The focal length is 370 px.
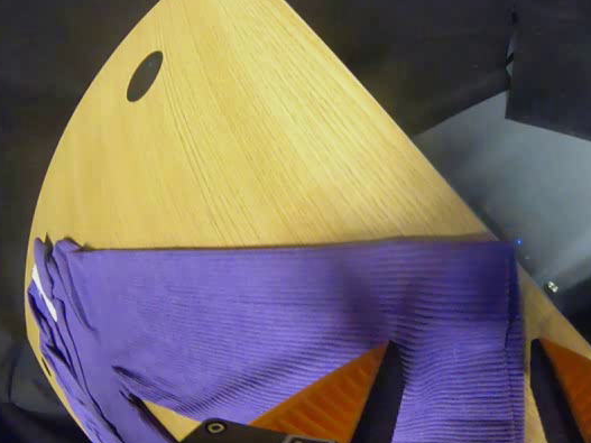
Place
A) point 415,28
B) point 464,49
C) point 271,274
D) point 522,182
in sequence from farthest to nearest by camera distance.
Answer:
point 522,182 → point 464,49 → point 415,28 → point 271,274

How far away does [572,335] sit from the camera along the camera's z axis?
102 mm

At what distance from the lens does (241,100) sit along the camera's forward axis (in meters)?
0.209

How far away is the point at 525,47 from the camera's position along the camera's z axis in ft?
1.737

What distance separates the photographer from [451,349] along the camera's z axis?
127 mm

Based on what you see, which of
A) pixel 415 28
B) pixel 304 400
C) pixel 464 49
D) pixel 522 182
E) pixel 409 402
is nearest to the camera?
pixel 304 400

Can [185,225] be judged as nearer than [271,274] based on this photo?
No

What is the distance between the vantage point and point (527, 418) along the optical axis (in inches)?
4.49

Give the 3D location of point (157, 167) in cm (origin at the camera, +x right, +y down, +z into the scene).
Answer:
(-10.7, -4.1, 25.4)

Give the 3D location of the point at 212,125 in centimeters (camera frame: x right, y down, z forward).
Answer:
(-5.7, -6.6, 22.1)

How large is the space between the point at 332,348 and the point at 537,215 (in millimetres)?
926

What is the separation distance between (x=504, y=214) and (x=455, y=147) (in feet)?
0.904

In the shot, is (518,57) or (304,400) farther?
(518,57)

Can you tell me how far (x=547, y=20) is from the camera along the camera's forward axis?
0.407 meters

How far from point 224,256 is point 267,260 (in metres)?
0.031

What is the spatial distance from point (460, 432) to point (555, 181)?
96.0cm

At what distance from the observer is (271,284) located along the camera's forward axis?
180 mm

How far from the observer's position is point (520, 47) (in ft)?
1.768

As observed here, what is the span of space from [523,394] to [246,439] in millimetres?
109

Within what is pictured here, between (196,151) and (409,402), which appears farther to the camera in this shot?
(196,151)

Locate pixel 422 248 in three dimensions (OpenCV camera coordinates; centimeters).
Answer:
(5.0, 1.2, 13.6)

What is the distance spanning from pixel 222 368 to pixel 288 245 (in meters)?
0.104

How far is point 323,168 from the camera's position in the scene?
0.556 feet
